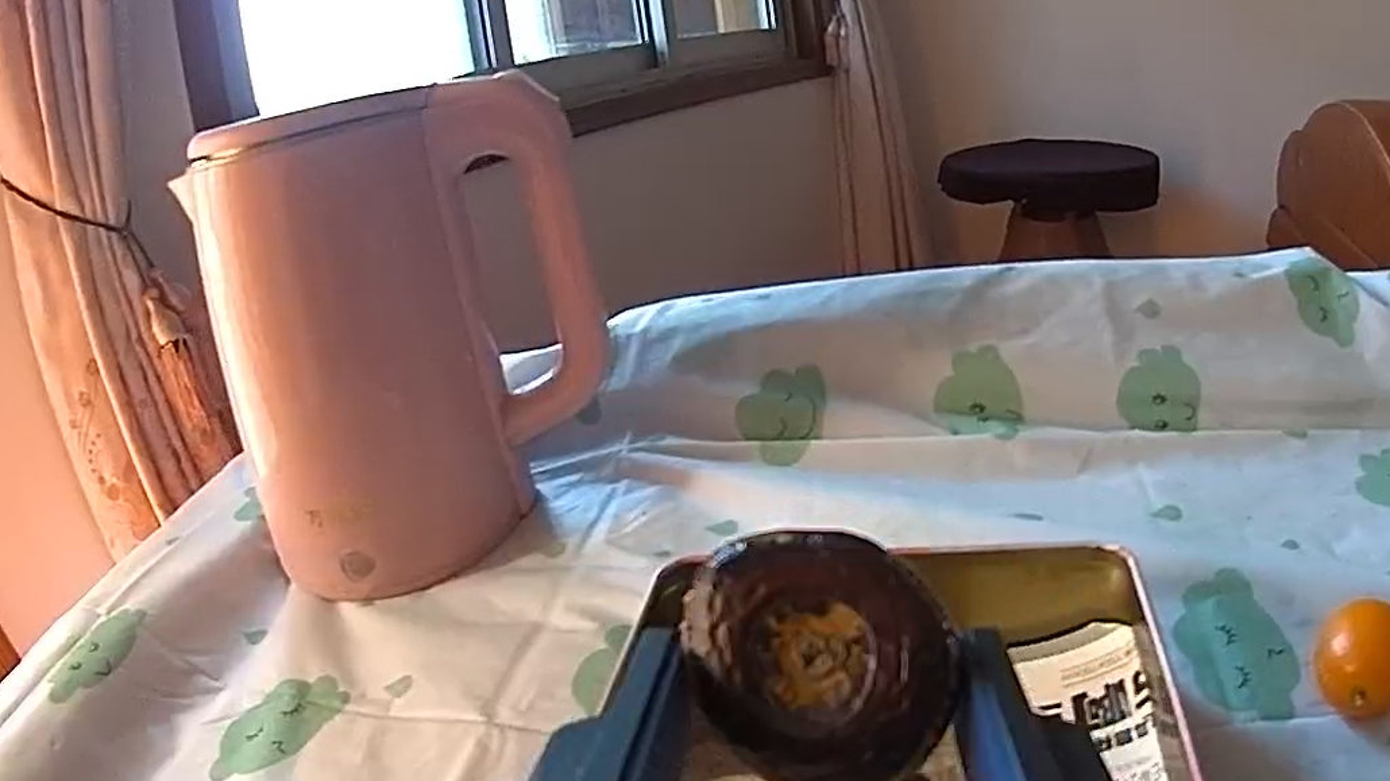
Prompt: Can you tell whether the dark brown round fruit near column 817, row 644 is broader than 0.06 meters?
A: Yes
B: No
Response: B

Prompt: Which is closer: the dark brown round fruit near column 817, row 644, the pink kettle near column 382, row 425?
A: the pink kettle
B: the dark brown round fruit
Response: B

